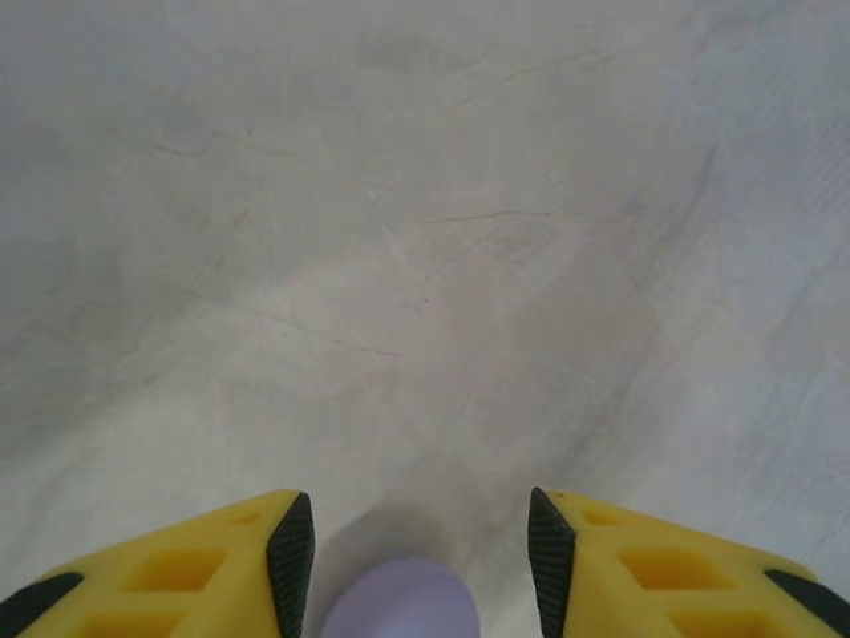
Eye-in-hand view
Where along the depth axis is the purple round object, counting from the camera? 14.2 cm
